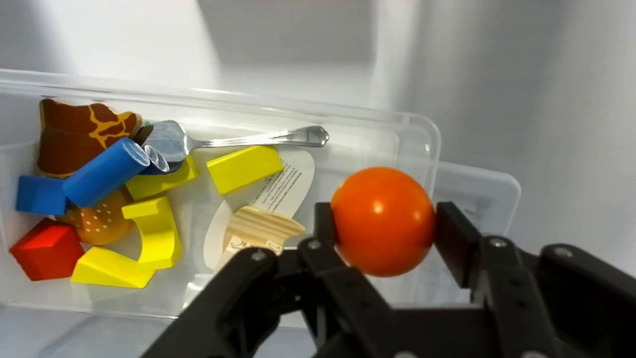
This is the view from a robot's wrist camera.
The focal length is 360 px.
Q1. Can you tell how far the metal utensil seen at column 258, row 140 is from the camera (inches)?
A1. It's roughly 12.7 inches from the lens.

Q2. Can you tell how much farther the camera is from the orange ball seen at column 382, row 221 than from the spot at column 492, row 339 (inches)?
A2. 2.6 inches more distance.

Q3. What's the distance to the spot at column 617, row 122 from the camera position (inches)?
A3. Roughly 13.6 inches from the viewpoint.

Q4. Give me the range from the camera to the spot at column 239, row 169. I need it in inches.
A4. It's roughly 12.3 inches from the lens.

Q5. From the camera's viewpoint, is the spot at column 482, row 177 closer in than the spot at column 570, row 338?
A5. no

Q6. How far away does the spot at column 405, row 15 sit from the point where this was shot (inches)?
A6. Close to 12.2 inches.

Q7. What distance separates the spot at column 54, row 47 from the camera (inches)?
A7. The depth is 12.1 inches.

